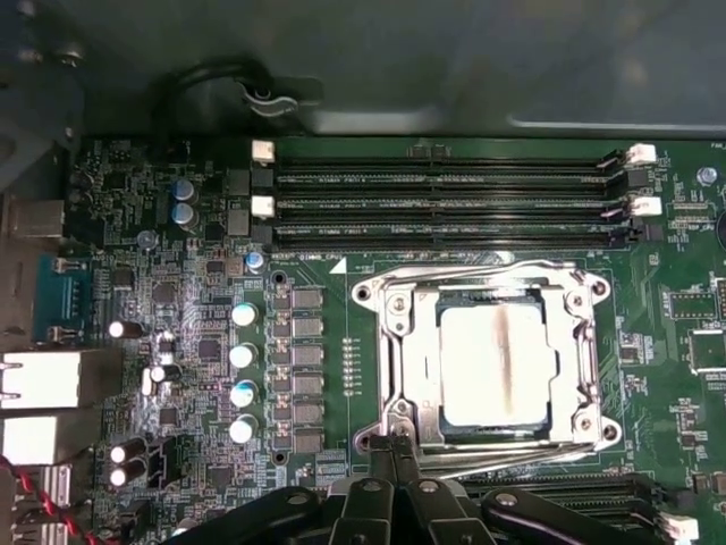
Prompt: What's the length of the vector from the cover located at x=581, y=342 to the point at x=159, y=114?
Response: 17.0 cm

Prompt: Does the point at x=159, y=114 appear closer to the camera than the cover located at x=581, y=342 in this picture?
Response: Yes

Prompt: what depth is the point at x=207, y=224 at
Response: 17.2 cm

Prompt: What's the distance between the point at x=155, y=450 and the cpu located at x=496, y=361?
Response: 12.3 cm

